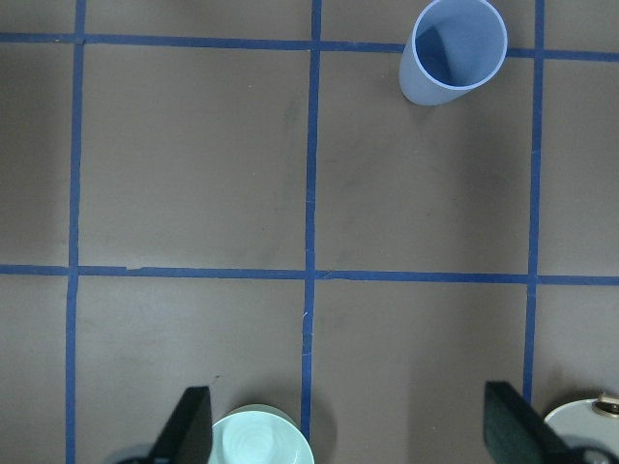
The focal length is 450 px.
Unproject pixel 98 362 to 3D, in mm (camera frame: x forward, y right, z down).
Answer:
(466, -221, 134)

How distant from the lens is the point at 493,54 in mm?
378

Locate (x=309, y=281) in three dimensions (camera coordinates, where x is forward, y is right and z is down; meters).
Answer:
(0.468, -0.001, 0.050)

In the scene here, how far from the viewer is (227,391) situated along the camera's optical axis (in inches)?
18.52

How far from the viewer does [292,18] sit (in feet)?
1.498

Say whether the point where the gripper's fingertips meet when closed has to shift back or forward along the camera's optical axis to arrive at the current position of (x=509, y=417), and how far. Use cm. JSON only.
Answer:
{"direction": "back", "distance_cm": 3.4}

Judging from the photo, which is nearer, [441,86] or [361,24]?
[441,86]

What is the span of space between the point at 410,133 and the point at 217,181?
0.206 meters

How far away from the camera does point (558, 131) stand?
1.536 feet

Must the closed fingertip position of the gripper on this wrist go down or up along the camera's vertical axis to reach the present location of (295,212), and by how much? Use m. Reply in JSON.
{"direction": "up", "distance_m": 0.080}

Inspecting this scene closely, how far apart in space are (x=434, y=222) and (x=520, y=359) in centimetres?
17.3

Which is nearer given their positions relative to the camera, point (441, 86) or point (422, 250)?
point (441, 86)

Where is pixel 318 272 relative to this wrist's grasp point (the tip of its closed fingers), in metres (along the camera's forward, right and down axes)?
(0.308, -0.004, -0.018)

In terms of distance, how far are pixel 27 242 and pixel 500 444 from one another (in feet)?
1.578

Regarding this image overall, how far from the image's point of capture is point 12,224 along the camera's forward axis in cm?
45.9

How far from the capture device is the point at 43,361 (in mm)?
464

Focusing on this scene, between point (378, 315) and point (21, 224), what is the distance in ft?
1.248

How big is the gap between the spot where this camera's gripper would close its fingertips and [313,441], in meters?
0.354

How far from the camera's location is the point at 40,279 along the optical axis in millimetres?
462

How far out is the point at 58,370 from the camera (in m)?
0.465

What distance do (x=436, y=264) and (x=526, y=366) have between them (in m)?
0.147

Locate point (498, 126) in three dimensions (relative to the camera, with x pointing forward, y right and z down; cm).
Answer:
(46.7, 19.5, -11.2)

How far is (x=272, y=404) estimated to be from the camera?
47.2 centimetres

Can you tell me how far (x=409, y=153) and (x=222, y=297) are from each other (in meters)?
0.245
